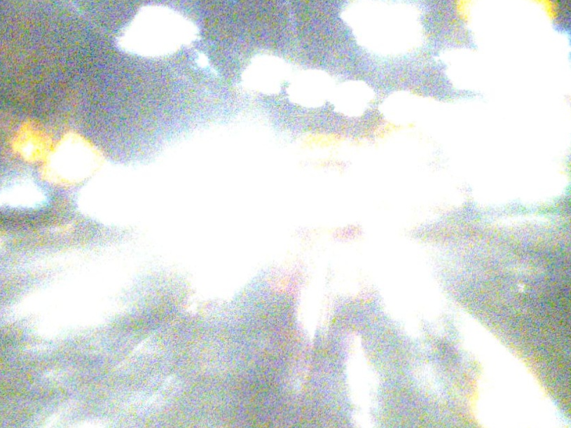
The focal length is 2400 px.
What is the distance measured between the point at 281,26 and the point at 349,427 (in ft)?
156

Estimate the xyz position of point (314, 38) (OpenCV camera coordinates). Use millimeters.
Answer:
(748, -4404, 60811)

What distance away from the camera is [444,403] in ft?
51.6

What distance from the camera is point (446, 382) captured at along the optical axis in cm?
1737

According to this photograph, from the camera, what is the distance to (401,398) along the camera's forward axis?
640 inches

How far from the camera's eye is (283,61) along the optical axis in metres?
60.9

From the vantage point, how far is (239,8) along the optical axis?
2395 inches

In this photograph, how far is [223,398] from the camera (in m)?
15.4

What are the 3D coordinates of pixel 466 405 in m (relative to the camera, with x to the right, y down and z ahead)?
(1.19, 1.25, 15.75)

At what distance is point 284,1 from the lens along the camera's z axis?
2400 inches

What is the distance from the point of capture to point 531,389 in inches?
639

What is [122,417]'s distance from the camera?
14572 mm

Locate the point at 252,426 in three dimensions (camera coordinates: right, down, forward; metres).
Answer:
(-0.19, 1.24, 14.11)
